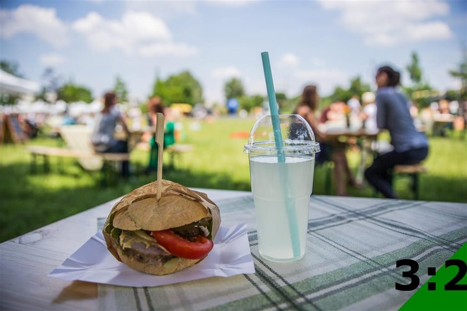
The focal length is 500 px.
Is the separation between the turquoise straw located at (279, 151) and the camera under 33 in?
yes
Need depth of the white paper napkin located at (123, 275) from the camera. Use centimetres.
52.0 cm
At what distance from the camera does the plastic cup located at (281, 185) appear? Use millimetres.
551 mm
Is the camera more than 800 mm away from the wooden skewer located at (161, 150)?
no
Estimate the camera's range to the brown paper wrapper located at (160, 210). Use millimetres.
518 mm
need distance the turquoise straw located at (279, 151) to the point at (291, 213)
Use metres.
0.071 m
